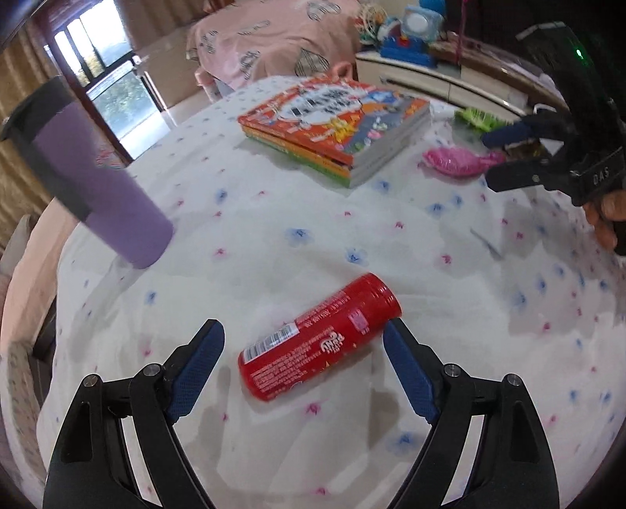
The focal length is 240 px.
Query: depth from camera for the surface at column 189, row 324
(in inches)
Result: approx. 6.2 inches
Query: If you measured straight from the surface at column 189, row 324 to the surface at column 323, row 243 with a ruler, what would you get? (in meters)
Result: approx. 0.114 meters
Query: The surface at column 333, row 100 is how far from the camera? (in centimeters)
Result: approx. 23.2 centimeters
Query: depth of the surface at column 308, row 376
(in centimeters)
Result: approx. 11.2 centimeters
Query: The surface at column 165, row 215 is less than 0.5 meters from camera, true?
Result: yes
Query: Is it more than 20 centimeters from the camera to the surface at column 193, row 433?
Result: no
